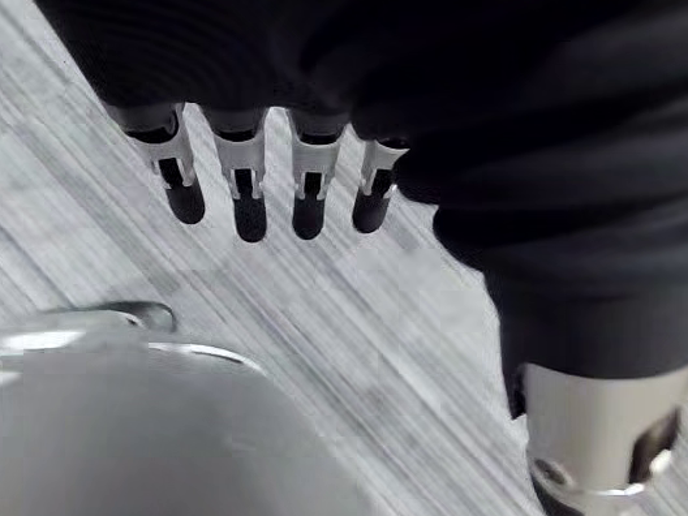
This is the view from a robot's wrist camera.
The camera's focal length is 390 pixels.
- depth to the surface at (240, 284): 54.3cm
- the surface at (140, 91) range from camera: 9.3cm
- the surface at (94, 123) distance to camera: 54.6cm
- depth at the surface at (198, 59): 8.0cm
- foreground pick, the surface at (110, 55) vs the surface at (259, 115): the surface at (110, 55)
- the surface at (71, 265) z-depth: 50.3cm
